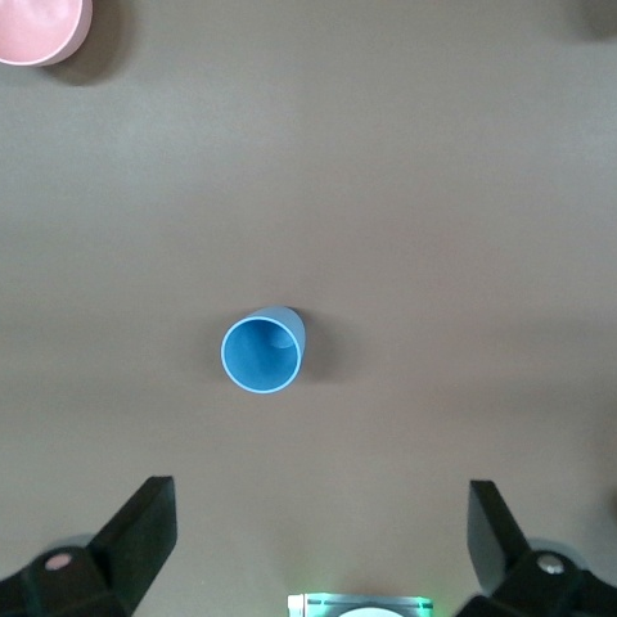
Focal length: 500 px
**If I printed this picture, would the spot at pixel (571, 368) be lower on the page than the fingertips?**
no

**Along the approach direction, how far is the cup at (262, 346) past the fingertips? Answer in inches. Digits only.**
16.0

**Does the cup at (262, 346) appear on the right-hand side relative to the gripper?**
no

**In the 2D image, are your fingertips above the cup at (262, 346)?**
no

